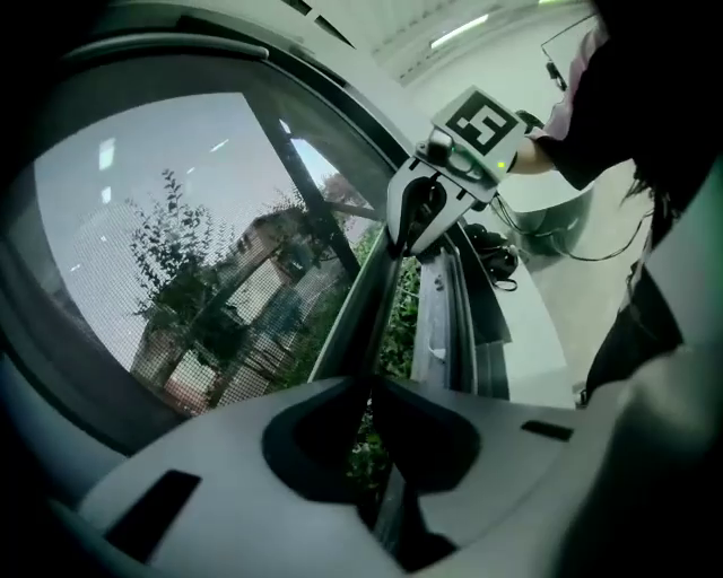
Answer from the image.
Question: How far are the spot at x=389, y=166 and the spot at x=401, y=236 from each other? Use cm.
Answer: 29.8

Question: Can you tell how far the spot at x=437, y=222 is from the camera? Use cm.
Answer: 17.5

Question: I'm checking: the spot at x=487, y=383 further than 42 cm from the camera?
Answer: Yes.

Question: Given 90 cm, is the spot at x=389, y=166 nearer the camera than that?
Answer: Yes.

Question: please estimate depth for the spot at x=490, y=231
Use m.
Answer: 0.971

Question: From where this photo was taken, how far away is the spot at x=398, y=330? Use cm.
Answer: 54.4

